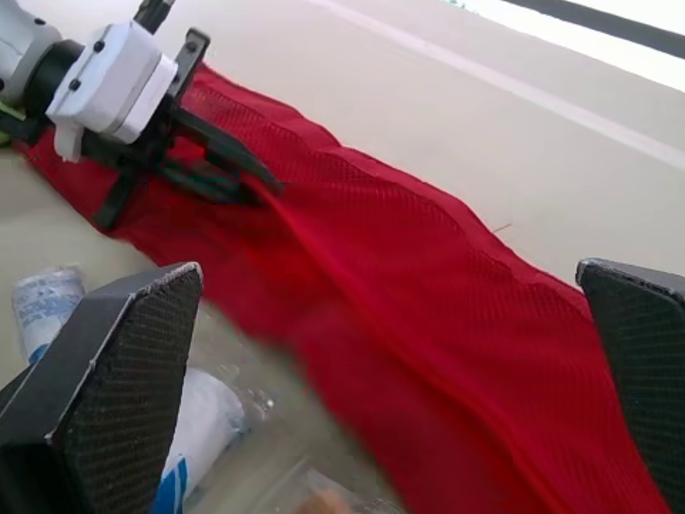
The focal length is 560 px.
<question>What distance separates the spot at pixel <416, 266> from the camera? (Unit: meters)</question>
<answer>around 0.303 meters</answer>
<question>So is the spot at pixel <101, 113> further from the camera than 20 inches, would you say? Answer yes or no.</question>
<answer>no</answer>
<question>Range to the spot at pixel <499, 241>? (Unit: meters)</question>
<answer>around 0.338 meters</answer>
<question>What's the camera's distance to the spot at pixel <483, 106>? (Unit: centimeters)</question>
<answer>around 52.1 centimeters</answer>
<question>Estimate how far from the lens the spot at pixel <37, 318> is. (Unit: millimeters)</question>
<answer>around 224 millimeters</answer>
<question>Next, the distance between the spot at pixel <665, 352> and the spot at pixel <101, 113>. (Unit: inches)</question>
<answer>around 9.2 inches</answer>
